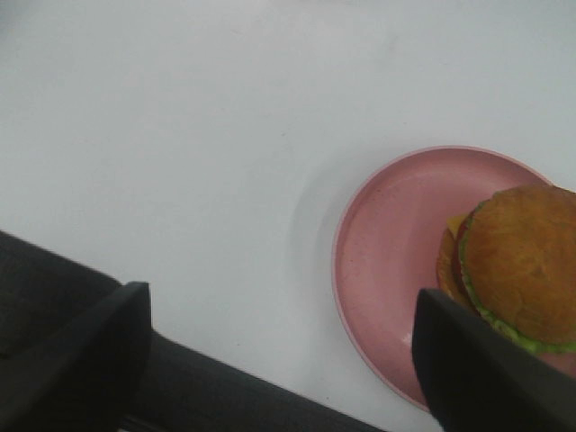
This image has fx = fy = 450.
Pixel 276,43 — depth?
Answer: approx. 16.6 inches
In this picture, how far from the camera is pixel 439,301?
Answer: approx. 4.3 inches
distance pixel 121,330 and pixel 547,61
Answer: approx. 18.6 inches
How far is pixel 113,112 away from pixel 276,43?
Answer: approx. 6.3 inches
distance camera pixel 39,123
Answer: approx. 15.0 inches
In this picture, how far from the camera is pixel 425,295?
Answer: approx. 4.6 inches
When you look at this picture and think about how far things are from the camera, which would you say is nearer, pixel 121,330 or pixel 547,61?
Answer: pixel 121,330
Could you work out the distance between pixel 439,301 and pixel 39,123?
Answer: approx. 14.8 inches
